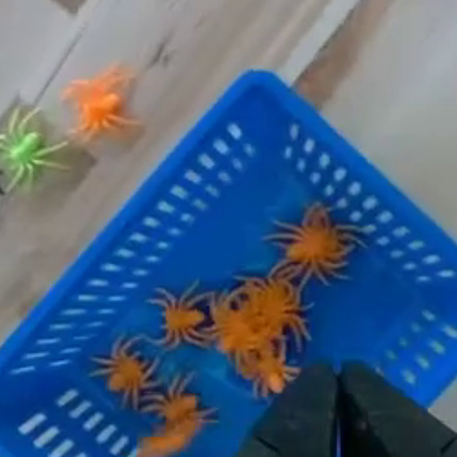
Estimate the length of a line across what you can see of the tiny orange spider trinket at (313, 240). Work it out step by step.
Real span ≈ 2.8 cm
Edge pixels: (293, 275), (329, 214)
Span in the image = √((329 − 293)² + (275 − 214)²) = 71 px
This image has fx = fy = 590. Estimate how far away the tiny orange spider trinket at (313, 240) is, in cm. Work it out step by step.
Distance = focal length × real span ÷ span in the image = 590 × 2.8 ÷ 71 = 23.3 cm
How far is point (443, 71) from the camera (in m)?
0.235
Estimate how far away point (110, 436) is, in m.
0.237
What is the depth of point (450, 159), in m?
0.237
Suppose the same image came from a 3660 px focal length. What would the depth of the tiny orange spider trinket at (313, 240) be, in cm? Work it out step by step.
Distance = focal length × real span ÷ span in the image = 3660 × 2.8 ÷ 71 = 144.3 cm
